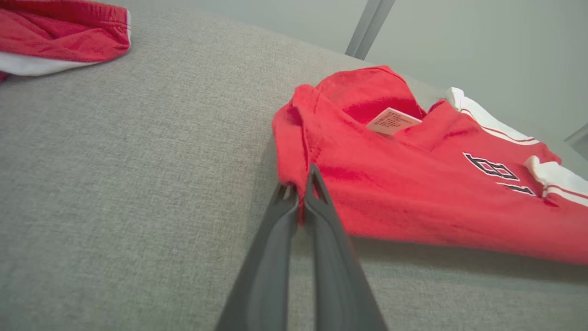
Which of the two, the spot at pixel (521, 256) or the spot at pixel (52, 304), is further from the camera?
the spot at pixel (521, 256)

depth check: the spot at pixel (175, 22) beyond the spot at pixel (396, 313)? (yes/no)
yes

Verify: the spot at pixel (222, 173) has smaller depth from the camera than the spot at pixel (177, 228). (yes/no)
no

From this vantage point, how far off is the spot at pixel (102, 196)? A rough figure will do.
approximately 12 centimeters

